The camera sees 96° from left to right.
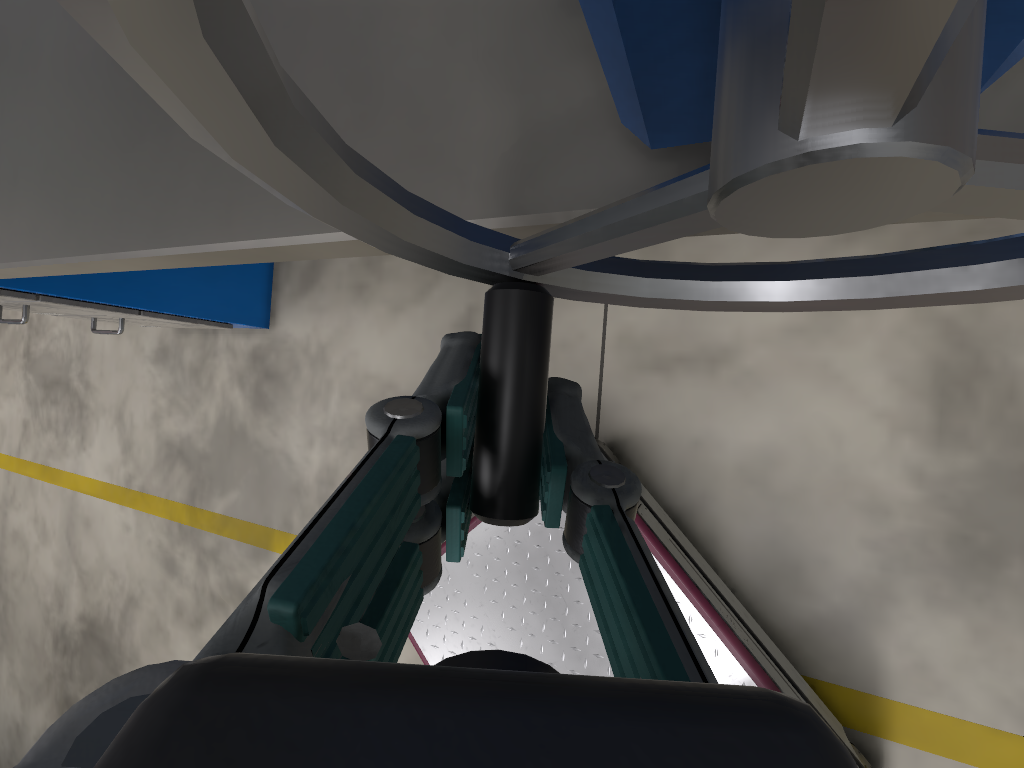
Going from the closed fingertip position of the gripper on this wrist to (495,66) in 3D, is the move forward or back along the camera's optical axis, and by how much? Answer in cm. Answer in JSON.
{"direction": "forward", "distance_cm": 4.5}

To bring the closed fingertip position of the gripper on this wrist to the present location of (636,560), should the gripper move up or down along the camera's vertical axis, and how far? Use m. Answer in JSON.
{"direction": "down", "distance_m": 0.017}

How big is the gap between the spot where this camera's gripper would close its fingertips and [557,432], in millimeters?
23

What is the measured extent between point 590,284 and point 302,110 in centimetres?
8.3

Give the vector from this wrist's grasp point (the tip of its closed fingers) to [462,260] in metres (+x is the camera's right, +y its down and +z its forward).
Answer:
(-0.011, -0.041, -0.026)

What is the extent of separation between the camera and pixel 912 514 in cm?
79.6

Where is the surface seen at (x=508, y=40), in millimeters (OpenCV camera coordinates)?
(-1, -131, 175)

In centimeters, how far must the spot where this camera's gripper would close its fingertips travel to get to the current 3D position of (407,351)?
114.9

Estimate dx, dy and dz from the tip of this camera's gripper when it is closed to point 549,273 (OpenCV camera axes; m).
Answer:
(0.011, -0.042, -0.011)

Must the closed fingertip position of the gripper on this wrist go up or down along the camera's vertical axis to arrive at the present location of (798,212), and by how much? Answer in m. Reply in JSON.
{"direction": "up", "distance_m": 0.036}

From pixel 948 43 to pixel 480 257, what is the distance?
83 mm

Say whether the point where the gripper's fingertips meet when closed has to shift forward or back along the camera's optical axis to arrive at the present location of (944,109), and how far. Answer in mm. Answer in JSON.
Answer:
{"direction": "back", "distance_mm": 86}

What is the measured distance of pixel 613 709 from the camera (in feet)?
0.065

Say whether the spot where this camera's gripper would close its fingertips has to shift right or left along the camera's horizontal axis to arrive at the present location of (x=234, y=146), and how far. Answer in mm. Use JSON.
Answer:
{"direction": "left", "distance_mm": 32}

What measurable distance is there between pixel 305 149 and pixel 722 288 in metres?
0.107

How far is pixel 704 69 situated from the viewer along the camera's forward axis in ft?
0.281

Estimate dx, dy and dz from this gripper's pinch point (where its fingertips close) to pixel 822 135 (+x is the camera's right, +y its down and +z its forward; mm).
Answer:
(34, -39, -84)

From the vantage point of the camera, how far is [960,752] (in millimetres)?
761

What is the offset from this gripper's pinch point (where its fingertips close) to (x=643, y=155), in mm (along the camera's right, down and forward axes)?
(45, -89, 21)

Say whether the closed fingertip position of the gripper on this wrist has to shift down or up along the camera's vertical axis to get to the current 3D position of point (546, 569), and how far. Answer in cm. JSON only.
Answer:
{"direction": "down", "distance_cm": 31.5}
